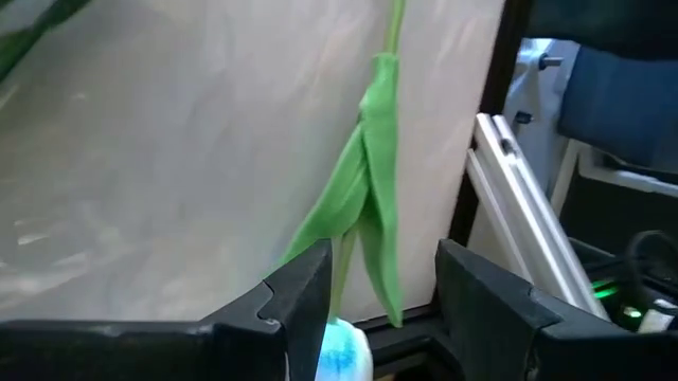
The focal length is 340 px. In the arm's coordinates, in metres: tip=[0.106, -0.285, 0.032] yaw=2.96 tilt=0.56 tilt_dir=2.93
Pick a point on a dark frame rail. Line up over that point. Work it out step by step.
Dark frame rail: pixel (464, 210)
Spot straight below the gripper: (337, 226)
Gap right in the image ≈ 0.092 m
Gap up in the image ≈ -0.021 m, ignoring height (the point only appears above the landing spot because of the viewpoint)
Image right, in the arm's axes = (cos(yaw), sin(yaw)) = (cos(2.96), sin(2.96)) = (-0.984, 0.181)
Image up, in the arm's axes = (-sin(yaw), cos(yaw)) = (-0.181, -0.984)
Move = gap right × image right + gap up × image up = 0.092 × (-0.984, 0.181) + (-0.021) × (-0.181, -0.984) = (-0.087, 0.037) m
Target = tip + move = (0.106, -0.285) + (-0.087, 0.037) = (0.019, -0.248) m
Length of the move = √((-0.087)² + 0.037²) = 0.095 m
Lined up before moving (within 0.02 m)? 0.095 ≥ 0.02, so no
